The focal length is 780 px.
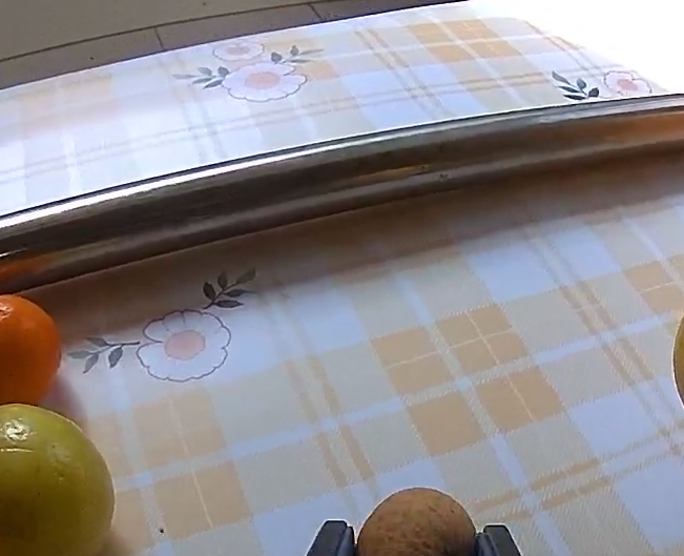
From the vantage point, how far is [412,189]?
0.298m

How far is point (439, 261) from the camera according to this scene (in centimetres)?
28.8

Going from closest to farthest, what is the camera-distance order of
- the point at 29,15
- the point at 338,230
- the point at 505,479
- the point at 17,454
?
the point at 17,454 → the point at 505,479 → the point at 338,230 → the point at 29,15

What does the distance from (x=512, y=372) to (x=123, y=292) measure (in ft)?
0.446

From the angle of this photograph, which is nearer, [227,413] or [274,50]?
[227,413]

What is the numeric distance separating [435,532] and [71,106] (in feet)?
0.970

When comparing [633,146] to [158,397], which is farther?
[633,146]

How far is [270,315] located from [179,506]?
0.249 feet

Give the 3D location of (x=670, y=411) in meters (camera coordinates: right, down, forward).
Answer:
(0.110, 0.043, 0.244)

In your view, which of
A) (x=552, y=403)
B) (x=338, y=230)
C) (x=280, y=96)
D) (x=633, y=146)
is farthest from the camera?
(x=280, y=96)

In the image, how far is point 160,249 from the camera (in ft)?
0.889

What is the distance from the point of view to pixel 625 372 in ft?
0.836

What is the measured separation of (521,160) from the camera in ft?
1.014

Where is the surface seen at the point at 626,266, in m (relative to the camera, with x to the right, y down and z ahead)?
(0.110, -0.006, 0.292)

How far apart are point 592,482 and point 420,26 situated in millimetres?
288

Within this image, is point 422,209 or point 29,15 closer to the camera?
point 422,209

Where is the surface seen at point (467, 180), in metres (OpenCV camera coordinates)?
(0.048, -0.039, 0.304)

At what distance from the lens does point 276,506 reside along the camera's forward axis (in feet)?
0.708

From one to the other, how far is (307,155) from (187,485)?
0.412 feet

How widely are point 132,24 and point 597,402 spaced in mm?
1282

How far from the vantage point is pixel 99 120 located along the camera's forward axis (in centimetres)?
34.4

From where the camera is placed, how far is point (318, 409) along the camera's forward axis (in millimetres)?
240

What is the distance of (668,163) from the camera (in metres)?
0.340
